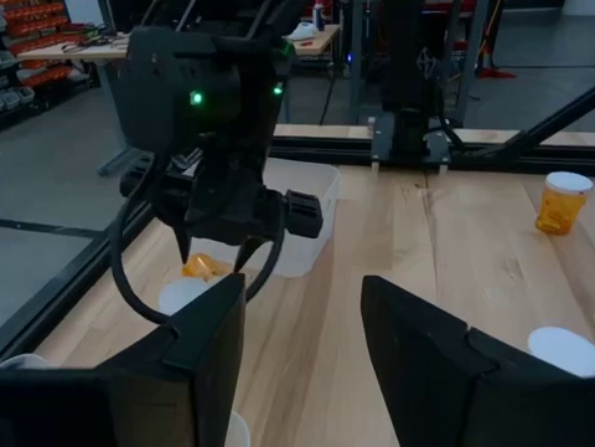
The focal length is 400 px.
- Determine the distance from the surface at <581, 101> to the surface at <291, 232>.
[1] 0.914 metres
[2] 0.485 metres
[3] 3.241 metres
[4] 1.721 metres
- 2
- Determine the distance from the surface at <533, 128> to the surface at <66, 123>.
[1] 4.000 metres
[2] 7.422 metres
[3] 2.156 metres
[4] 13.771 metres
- 1
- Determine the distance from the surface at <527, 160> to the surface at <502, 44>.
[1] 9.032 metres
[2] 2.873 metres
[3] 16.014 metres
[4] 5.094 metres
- 4
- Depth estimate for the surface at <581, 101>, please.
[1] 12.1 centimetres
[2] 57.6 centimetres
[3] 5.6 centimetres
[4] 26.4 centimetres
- 2
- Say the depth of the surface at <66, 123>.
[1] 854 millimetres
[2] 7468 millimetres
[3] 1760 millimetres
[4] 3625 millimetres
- 4
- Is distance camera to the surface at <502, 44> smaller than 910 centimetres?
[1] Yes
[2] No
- 1
